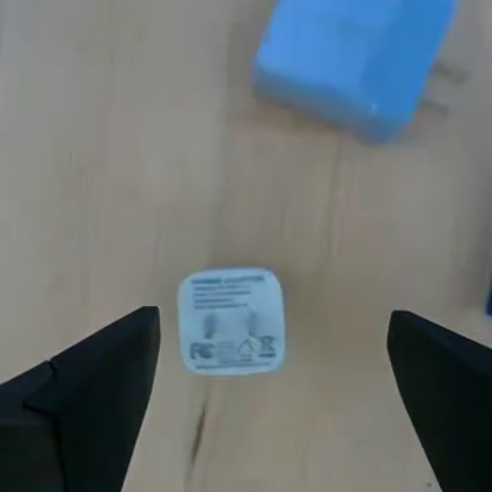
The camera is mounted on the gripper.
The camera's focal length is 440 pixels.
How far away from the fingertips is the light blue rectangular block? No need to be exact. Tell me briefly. Around 4 inches, I'd say.
